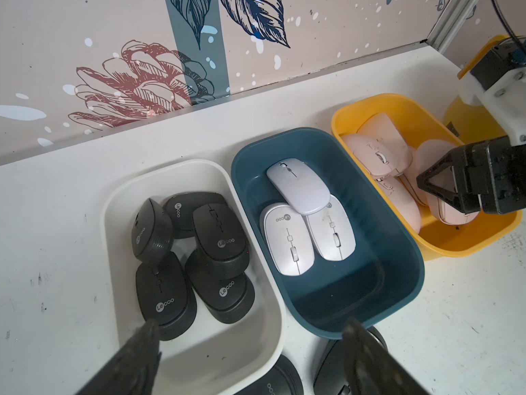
The white bin at (190, 179) is fixed in place; which horizontal direction should the blue bin at (384, 226) be shifted to reach it?
Left

Would the fingertips overshoot the blue bin at (384, 226) if the gripper advanced 3.3 inches?
No

